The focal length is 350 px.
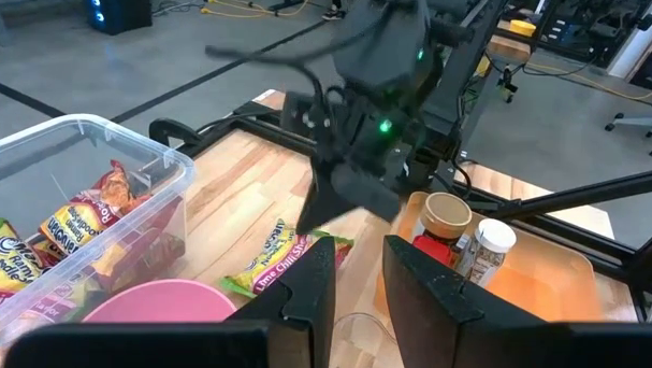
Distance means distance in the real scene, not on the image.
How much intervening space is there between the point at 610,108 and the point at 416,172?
13.390 feet

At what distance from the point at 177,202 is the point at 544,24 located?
1.963 metres

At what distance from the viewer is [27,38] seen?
2.915 metres

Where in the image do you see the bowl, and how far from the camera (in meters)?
[163,307], 0.351 meters

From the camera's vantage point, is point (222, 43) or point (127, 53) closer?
point (127, 53)

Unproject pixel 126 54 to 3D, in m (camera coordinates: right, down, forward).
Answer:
(-1.668, -1.081, 2.931)

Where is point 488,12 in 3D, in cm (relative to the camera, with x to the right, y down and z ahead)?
(22.1, -23.4, 47.1)

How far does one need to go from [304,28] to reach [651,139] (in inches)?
143.07

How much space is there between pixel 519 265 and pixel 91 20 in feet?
12.997

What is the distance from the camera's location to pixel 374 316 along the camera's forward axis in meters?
0.426

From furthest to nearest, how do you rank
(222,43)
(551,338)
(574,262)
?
1. (222,43)
2. (574,262)
3. (551,338)

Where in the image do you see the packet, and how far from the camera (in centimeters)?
(281, 257), 44.6 centimeters

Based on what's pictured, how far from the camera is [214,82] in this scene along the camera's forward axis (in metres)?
2.736

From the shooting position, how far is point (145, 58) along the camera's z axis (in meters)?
2.908

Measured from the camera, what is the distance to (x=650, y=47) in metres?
3.495

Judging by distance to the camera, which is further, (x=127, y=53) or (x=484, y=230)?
(x=127, y=53)

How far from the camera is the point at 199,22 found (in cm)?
377.6

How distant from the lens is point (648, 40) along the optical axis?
3.476 meters

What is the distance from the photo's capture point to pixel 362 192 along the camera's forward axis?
26.6cm
